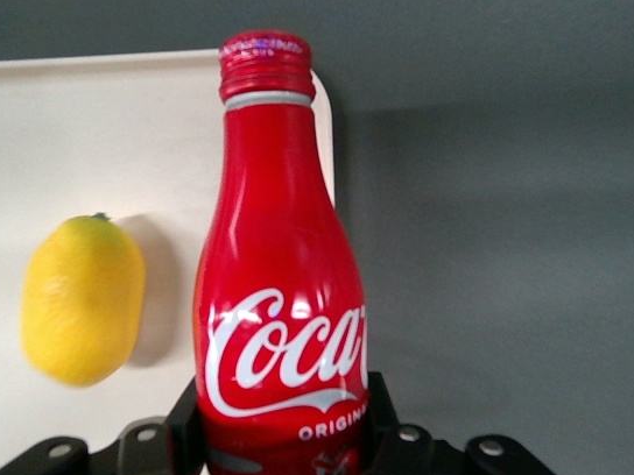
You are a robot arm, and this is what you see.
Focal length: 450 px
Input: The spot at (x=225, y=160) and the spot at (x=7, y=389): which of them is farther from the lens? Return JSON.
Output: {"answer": "spot at (x=7, y=389)"}
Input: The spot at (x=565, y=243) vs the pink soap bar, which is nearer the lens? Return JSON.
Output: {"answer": null}
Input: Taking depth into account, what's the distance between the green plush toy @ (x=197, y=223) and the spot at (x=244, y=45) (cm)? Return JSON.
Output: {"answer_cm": null}
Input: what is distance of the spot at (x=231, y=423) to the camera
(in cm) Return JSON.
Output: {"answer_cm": 11.3}
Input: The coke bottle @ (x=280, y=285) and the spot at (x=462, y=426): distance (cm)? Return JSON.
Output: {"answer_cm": 18.7}
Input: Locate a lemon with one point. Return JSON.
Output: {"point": [84, 300]}
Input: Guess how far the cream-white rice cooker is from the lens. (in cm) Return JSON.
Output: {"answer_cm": null}
